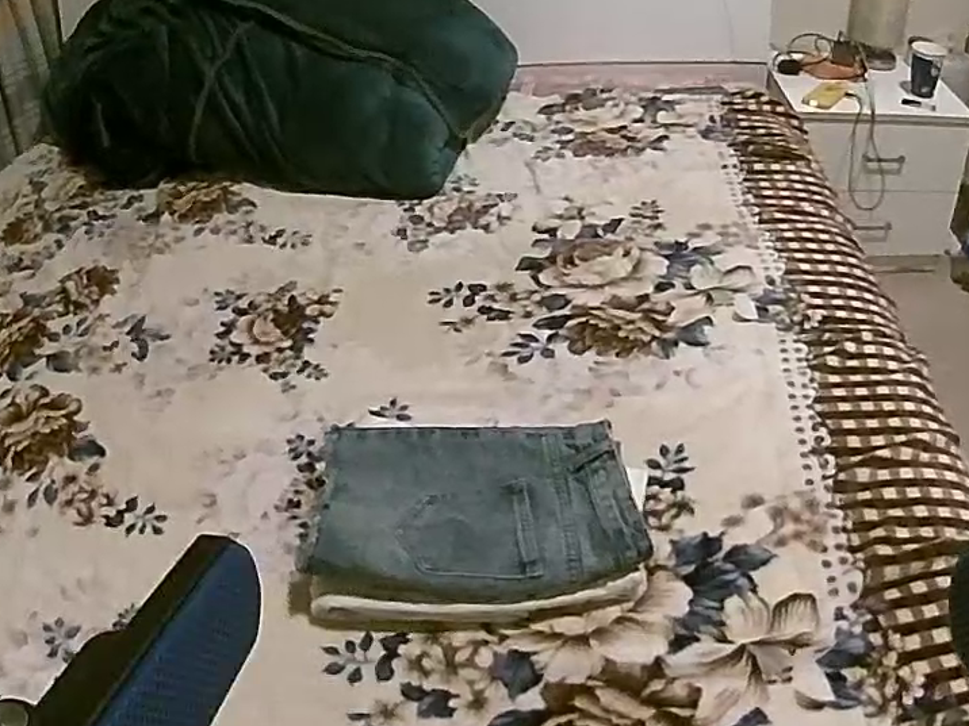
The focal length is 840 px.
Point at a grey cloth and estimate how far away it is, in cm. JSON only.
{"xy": [431, 511], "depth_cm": 85.1}
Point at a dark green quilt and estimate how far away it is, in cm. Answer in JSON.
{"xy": [287, 60], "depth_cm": 152.0}
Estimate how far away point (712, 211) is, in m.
1.493
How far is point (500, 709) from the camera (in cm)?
73.4
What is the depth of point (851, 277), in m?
1.327
